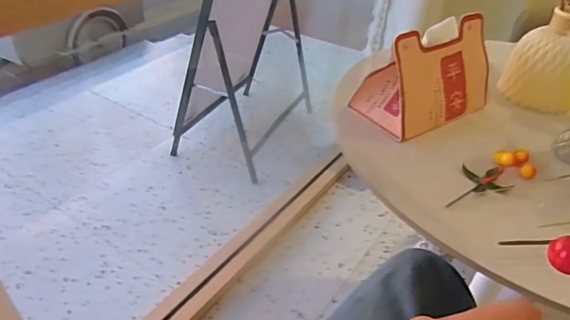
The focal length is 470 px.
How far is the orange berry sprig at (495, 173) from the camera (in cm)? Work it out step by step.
Edge pixels: (444, 206), (537, 173)
Real size ≈ 12.3 cm
Size in the image = √((537 − 444)² + (206 − 173)²) = 99 px
Depth = focal length × real size / size in the image = 470 × 12.3 / 99 = 58.4 cm
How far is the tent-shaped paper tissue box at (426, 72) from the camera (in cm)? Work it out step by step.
Edge pixels: (347, 105), (486, 51)
Real size ≈ 22.2 cm
Size in the image = √((486 − 347)² + (105 − 51)²) = 149 px
Depth = focal length × real size / size in the image = 470 × 22.2 / 149 = 70.0 cm
